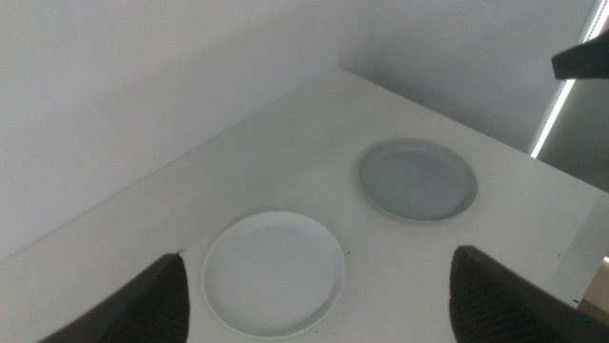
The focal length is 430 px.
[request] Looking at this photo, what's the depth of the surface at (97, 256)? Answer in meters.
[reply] 0.627 m
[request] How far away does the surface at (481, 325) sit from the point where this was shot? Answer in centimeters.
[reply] 10.0 cm
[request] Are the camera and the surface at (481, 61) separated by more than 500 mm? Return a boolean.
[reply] true
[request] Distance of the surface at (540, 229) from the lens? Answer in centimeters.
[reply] 64.0 cm
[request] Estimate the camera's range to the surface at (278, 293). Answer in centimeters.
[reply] 57.4 cm
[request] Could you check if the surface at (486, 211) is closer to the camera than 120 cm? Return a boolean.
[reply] true
